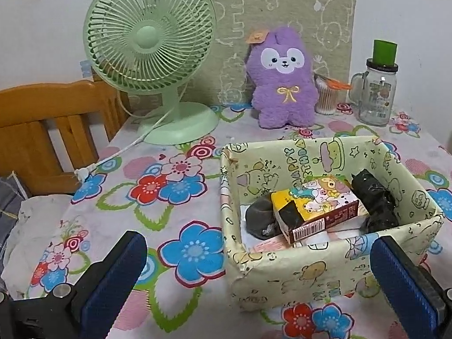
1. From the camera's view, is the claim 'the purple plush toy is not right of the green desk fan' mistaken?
yes
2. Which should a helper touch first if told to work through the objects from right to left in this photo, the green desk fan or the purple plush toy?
the purple plush toy
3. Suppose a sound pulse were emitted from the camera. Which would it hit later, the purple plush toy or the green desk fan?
the purple plush toy
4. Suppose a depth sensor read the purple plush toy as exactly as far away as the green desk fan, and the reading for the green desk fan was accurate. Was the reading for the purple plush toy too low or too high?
too low
